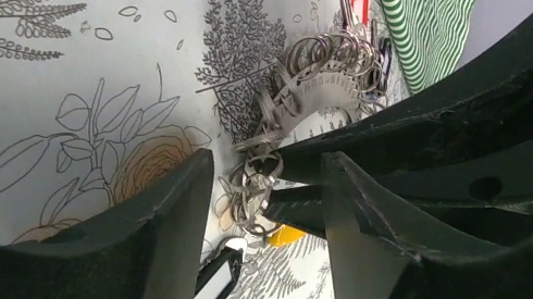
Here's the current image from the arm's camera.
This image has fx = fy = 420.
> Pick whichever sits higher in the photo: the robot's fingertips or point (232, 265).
The robot's fingertips are higher in the photo.
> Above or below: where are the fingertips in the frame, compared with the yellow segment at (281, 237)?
In the frame, the fingertips are above the yellow segment at (281, 237).
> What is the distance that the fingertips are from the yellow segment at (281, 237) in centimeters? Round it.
Estimated at 7 centimetres.
